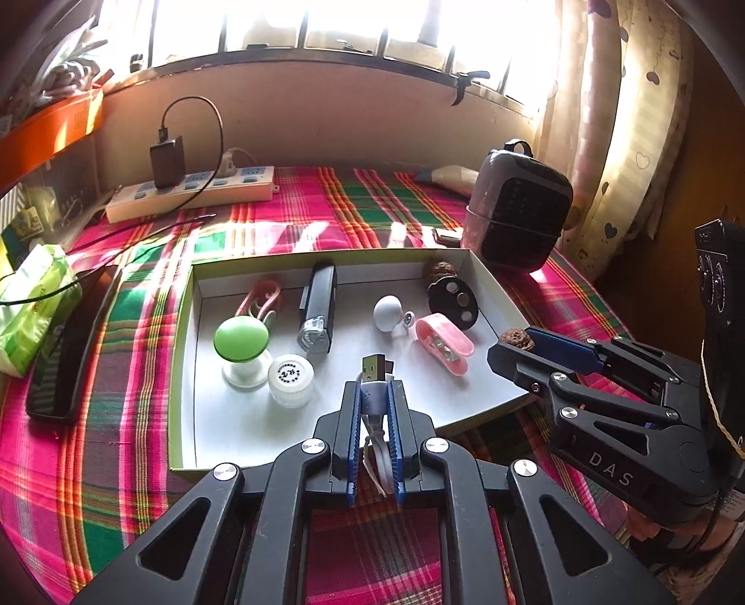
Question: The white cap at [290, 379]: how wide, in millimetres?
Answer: 26 mm.

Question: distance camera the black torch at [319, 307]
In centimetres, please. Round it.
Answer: 18 cm.

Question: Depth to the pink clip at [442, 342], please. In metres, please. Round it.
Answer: 0.20 m.

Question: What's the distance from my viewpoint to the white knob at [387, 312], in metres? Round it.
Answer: 0.20 m.

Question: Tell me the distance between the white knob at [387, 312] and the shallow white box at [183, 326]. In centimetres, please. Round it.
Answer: 14 cm.

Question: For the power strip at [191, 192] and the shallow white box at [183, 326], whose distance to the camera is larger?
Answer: The power strip.

